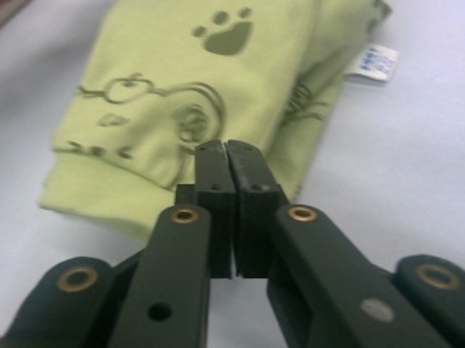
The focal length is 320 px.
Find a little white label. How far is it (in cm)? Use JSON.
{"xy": [374, 61], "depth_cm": 15.4}
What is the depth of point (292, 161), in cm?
12.5
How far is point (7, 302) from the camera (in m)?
0.139
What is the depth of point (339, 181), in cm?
12.5
